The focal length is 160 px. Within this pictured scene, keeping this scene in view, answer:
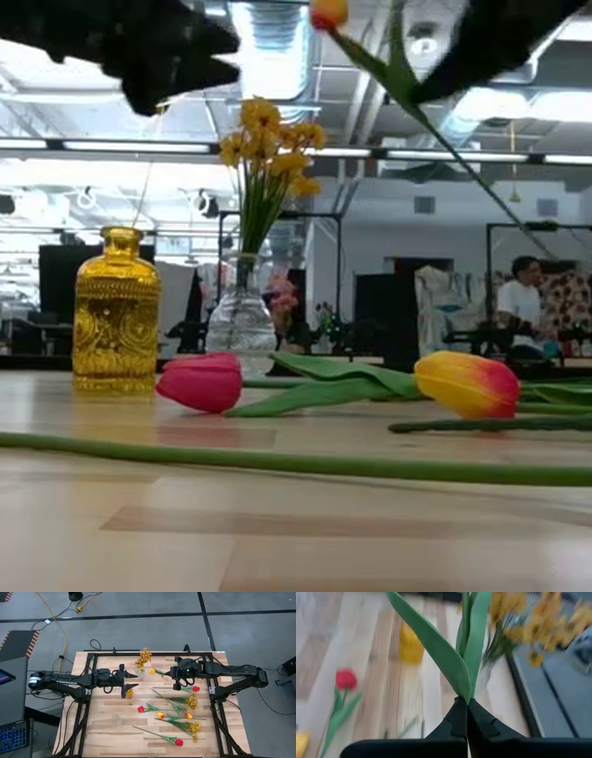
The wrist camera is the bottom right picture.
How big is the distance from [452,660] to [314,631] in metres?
0.458

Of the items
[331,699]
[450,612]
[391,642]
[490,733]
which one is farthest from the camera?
[450,612]

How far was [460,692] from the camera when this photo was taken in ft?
0.336

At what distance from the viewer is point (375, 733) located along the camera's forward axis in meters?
0.314

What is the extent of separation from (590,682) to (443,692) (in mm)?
2641

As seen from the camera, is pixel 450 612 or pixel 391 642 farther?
pixel 450 612

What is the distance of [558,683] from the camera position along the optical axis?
1.935 m

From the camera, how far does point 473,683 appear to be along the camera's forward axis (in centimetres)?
10.4

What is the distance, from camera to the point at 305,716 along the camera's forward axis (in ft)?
0.985

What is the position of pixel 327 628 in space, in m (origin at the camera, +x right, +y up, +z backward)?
(-0.300, 0.120, -0.420)

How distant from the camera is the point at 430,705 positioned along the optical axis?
0.374 metres

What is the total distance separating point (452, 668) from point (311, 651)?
0.416m

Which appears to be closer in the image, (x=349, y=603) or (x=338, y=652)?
(x=338, y=652)

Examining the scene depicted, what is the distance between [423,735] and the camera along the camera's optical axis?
1.094 feet

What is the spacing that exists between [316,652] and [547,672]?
230.6 cm

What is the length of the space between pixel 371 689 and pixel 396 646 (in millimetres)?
140

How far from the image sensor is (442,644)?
0.330ft

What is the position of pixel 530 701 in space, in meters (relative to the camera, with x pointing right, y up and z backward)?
(0.243, -0.075, -0.434)

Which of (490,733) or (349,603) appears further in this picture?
(349,603)

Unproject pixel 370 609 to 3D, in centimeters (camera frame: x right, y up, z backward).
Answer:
(-22.6, 20.0, -49.8)

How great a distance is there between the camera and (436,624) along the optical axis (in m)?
0.538

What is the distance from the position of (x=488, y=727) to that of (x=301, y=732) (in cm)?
35.7

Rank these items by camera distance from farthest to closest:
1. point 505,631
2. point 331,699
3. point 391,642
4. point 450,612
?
point 450,612, point 391,642, point 331,699, point 505,631
